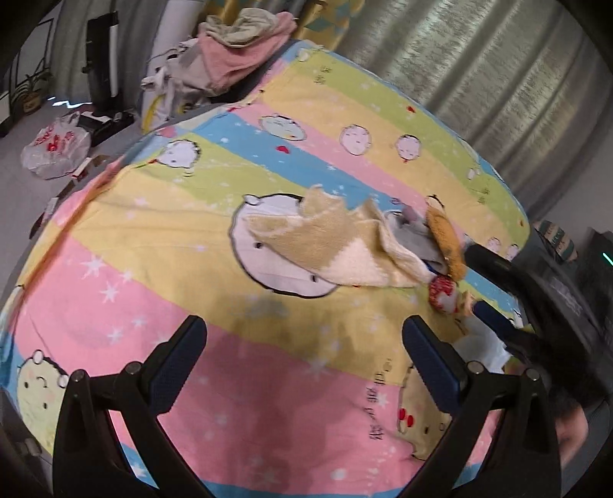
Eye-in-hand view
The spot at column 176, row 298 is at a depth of 16.8 centimetres.
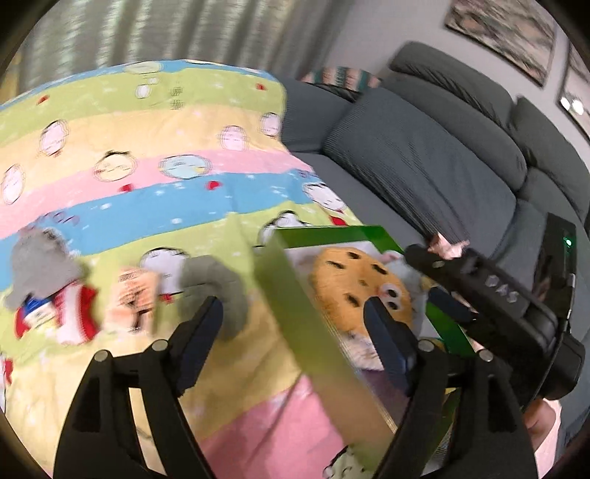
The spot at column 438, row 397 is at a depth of 4.5 centimetres.
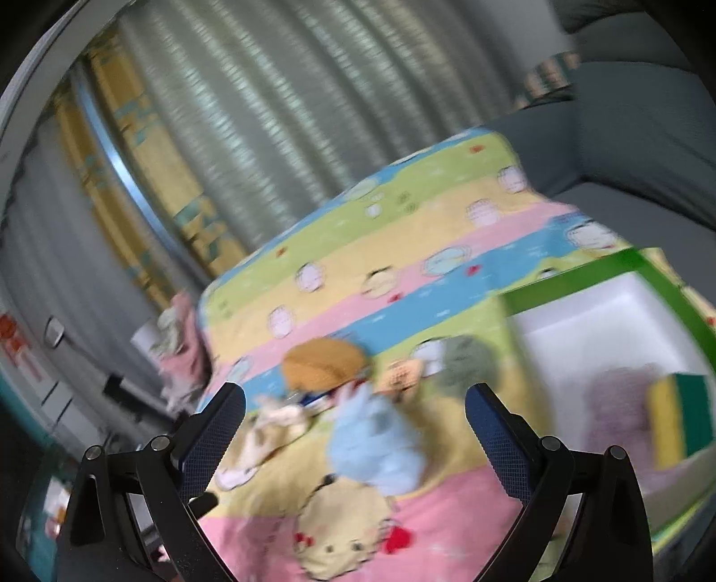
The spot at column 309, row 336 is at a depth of 61.0 centimetres.
